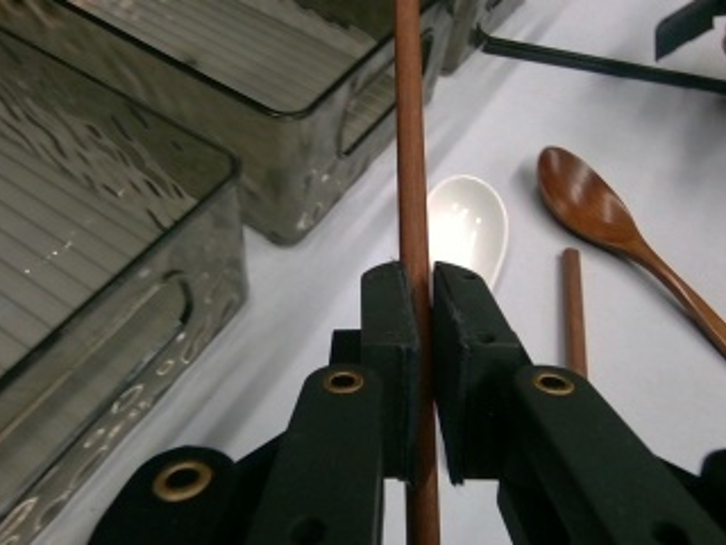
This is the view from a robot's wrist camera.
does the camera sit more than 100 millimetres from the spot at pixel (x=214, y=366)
Yes.

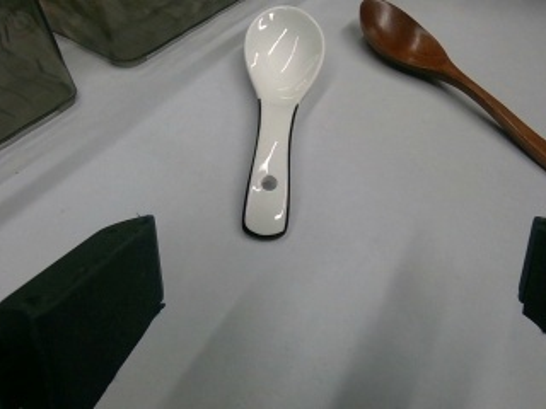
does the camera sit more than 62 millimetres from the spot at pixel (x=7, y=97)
Yes.

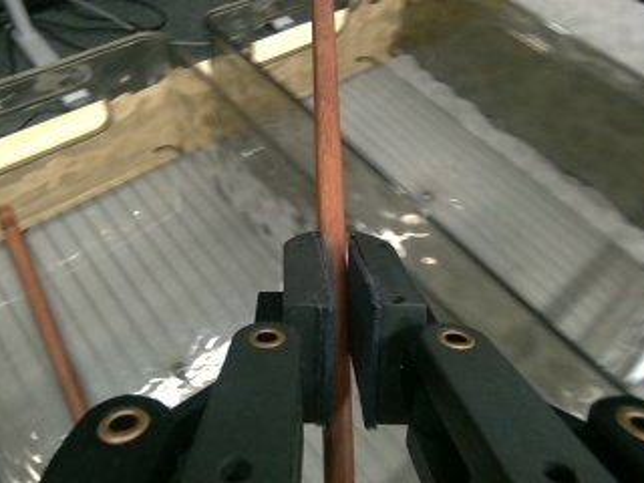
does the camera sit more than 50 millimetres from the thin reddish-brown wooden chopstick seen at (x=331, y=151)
Yes.

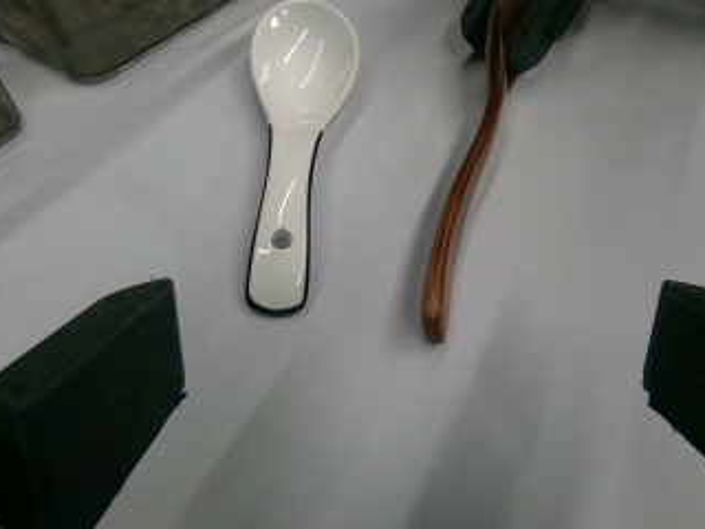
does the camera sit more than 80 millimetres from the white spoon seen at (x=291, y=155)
Yes.

